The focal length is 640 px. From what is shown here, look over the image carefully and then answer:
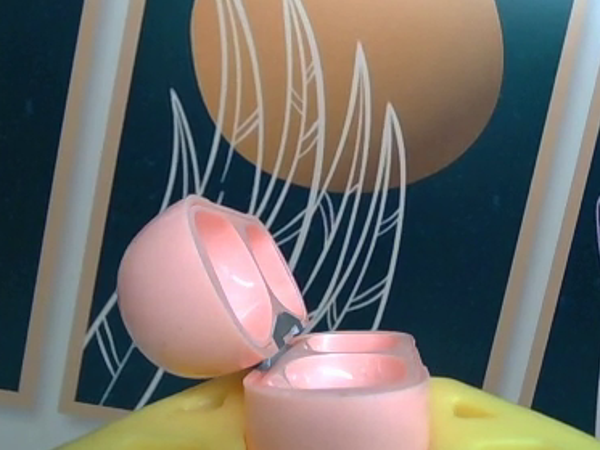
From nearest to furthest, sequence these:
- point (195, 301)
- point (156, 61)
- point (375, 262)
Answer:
point (195, 301), point (156, 61), point (375, 262)

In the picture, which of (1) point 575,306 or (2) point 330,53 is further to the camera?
(1) point 575,306

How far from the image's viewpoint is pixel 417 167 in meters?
0.475

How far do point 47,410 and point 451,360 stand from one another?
12.22 inches

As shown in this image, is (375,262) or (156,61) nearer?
(156,61)

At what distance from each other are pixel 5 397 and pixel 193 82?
275 mm

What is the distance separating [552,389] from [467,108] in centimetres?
23.6

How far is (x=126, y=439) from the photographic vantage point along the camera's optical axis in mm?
71

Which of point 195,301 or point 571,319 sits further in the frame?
point 571,319

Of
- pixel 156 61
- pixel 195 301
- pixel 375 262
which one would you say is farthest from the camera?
pixel 375 262

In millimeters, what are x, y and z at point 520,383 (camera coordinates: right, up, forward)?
(176, -126, 507)

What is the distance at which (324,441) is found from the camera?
6.5cm

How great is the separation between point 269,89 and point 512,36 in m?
0.186

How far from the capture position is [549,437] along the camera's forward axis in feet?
0.232

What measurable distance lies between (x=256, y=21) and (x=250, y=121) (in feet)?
0.236

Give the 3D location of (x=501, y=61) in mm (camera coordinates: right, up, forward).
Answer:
(151, 122, 462)

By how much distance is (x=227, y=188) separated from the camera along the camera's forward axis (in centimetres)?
47.3

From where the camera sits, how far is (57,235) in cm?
47.6

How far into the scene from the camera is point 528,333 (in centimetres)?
50.0

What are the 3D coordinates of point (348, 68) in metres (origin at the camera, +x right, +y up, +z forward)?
(0.036, 0.115, 0.460)

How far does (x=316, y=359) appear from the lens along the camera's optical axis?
85 millimetres

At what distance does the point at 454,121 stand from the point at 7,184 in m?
0.331

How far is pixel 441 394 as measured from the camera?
0.082 meters
